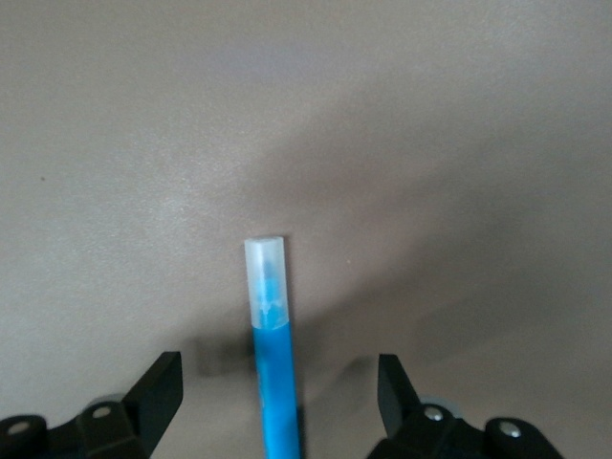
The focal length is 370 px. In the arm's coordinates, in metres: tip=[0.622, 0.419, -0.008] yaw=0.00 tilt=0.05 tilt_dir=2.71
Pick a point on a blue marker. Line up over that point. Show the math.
Blue marker: at (273, 368)
Spot straight below the gripper: (284, 365)
Error right in the picture ≈ -0.003 m
Error up in the picture ≈ 0.005 m
Picture right, in the arm's axes = (cos(yaw), sin(yaw)) = (cos(0.00), sin(0.00)) = (1.000, 0.000)
Picture up, in the arm's axes = (-sin(yaw), cos(yaw)) = (0.000, 1.000)
Move = error right · picture right + error up · picture up = -0.003 · (1.000, 0.000) + 0.005 · (0.000, 1.000) = (-0.003, 0.005) m
New position = tip + move = (0.622, 0.419) + (-0.003, 0.005) = (0.619, 0.424) m
Length of the move = √((-0.003)² + 0.005²) = 0.006 m
Lined up before the move (within 0.02 m)? 0.006 < 0.02, so yes
